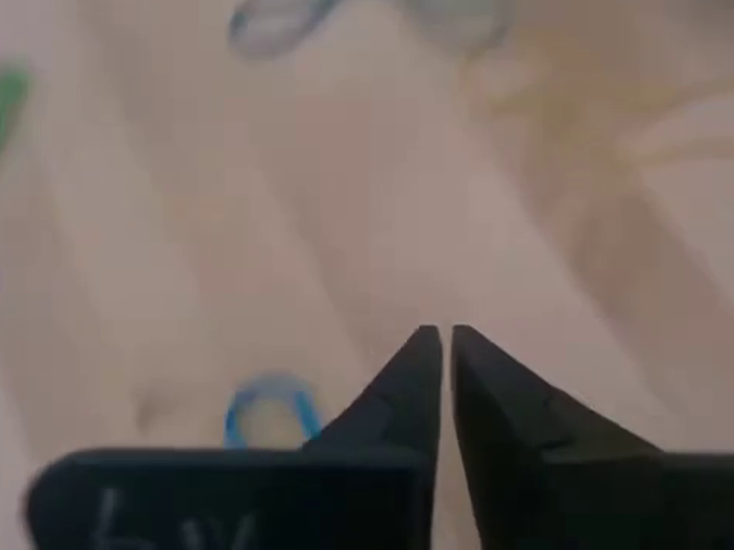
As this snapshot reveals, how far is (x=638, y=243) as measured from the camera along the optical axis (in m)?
0.199

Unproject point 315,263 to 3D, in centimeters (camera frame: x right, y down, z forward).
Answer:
(-2.2, -0.5, 21.5)

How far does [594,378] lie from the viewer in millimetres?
187

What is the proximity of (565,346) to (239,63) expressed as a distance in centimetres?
20.3

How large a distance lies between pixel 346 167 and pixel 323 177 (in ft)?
0.038

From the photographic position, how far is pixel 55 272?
9.04 inches

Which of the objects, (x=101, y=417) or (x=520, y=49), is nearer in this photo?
(x=101, y=417)

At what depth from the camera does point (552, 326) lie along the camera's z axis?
195 mm

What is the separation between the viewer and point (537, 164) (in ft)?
0.705

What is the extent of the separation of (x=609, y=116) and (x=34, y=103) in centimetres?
28.1

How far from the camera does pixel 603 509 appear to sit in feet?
0.148

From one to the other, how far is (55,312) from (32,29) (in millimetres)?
160

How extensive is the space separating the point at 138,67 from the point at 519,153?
0.194m

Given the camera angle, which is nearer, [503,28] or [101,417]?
[101,417]

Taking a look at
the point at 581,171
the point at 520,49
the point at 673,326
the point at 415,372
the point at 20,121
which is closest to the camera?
the point at 415,372

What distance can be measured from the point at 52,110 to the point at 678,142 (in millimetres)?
298

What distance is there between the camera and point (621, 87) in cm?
22.0

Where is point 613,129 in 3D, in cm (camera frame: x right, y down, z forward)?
(11.0, -6.5, 21.5)

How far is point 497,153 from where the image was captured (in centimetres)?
21.9

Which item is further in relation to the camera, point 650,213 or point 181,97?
point 181,97

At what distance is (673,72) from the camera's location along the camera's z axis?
0.717 ft

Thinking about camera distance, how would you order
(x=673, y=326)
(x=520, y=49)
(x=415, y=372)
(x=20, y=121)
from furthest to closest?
(x=20, y=121), (x=520, y=49), (x=673, y=326), (x=415, y=372)

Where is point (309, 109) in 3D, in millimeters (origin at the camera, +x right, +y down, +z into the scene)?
(-27, -79, 237)
